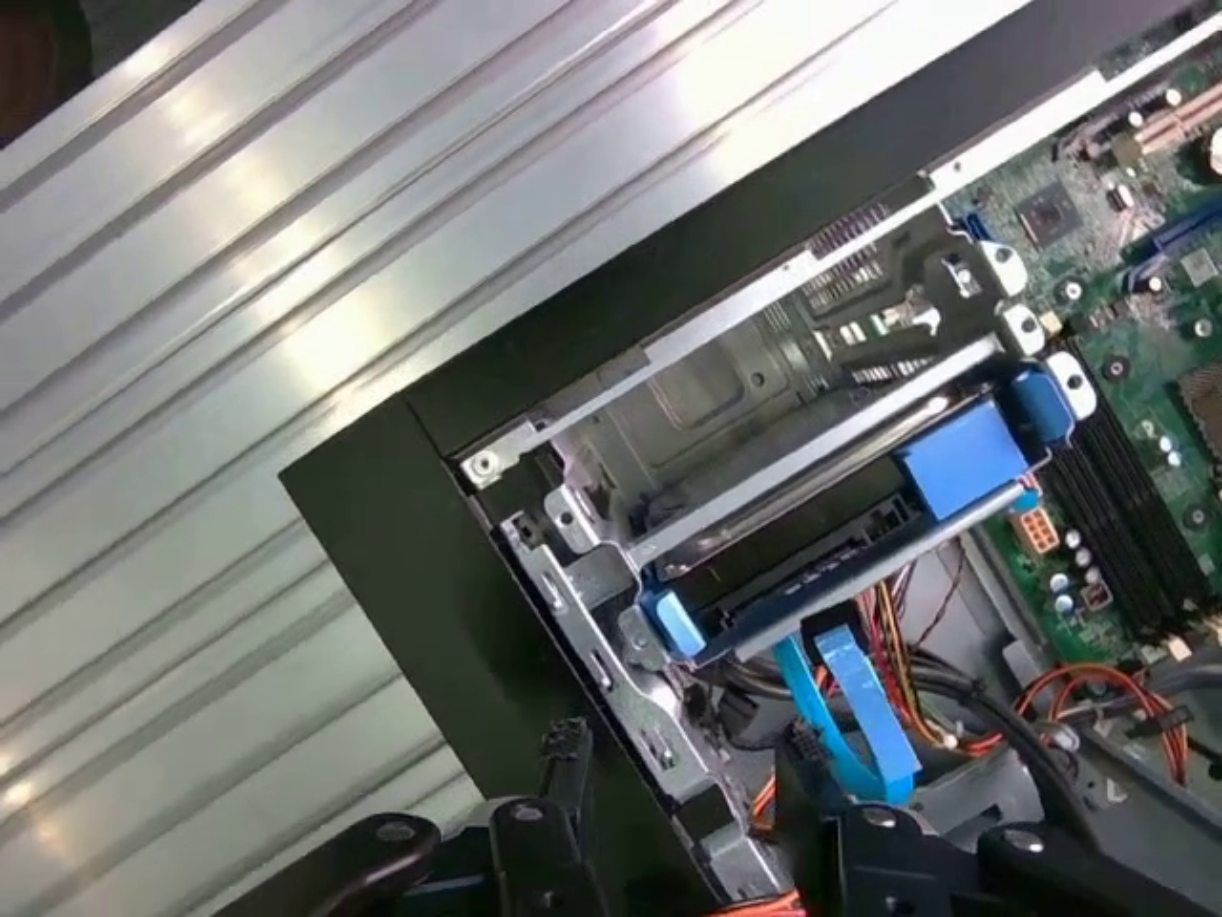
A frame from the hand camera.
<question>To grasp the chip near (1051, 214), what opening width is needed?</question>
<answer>About 2.3 centimetres.</answer>
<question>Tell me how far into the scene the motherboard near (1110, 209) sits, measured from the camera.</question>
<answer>About 31.9 centimetres.</answer>
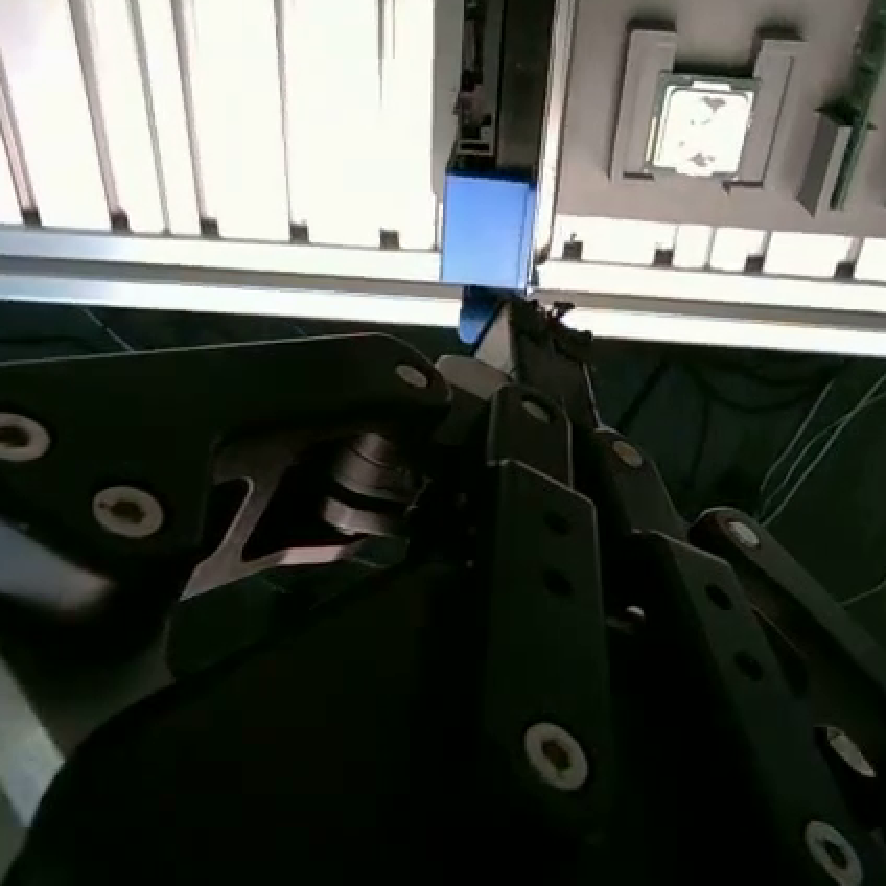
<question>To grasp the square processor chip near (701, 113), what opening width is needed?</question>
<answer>About 3.5 centimetres.</answer>
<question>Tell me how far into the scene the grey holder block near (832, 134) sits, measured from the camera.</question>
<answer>About 30.2 centimetres.</answer>
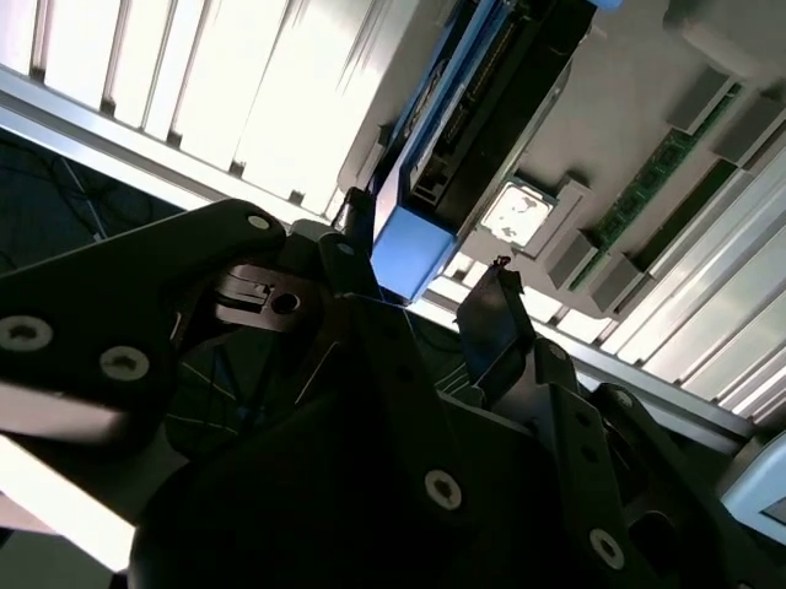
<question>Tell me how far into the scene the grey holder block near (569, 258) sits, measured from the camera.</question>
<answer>About 30.1 centimetres.</answer>
